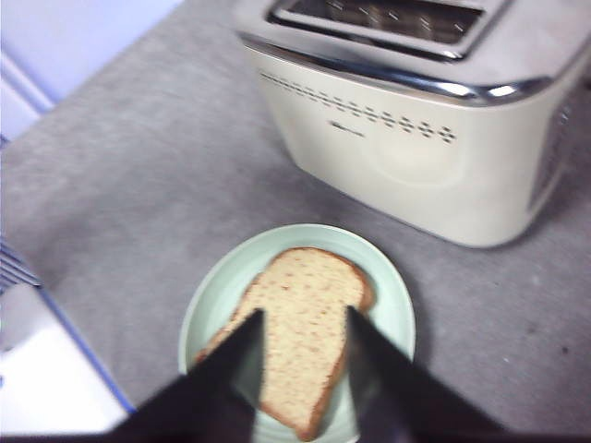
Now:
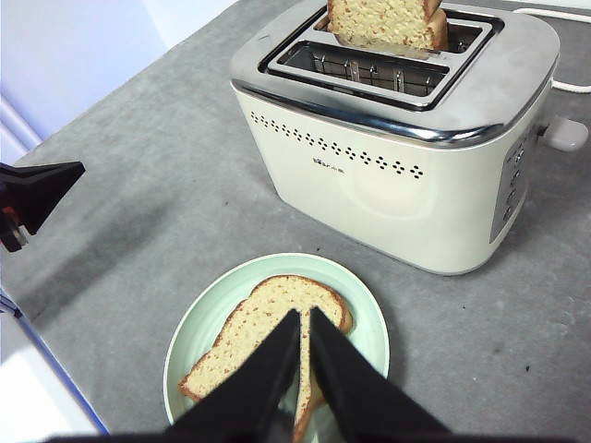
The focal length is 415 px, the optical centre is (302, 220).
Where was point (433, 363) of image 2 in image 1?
[460, 341]
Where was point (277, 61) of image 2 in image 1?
[286, 9]
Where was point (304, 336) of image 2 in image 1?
[323, 312]
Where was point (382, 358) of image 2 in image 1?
[406, 337]
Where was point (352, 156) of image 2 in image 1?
[373, 117]
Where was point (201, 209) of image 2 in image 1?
[214, 176]
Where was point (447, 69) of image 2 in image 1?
[482, 13]
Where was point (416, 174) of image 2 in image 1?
[447, 138]
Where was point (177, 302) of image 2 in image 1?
[192, 274]
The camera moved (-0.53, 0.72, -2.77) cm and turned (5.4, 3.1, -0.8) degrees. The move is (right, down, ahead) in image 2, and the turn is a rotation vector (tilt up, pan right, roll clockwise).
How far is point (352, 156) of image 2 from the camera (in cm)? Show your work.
In image 1: (373, 117)
Lens distortion: small
Corrected for the turn = (373, 117) rotated by (-5.4, -3.1, 0.8) degrees = (350, 159)
Disparity in y = 159 - 156 = 3 px, too small to triangulate
Depth ≈ 31.8 cm
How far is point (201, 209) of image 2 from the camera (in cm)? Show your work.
In image 1: (214, 176)
Lens distortion: small
Corrected for the turn = (214, 176) rotated by (-5.4, -3.1, 0.8) degrees = (191, 214)
Disparity in x = 191 - 201 = -10 px
Pixels from centre = 191 - 302 = -111 px
Depth = (focal length × move right - pixels from centre × move ahead) / disparity = (415 × (-0.53) - (-111) × (-2.77)) / (-10) = (-219.95 - 307.47) / (-10) = -527.42 / (-10) = 52.7 cm
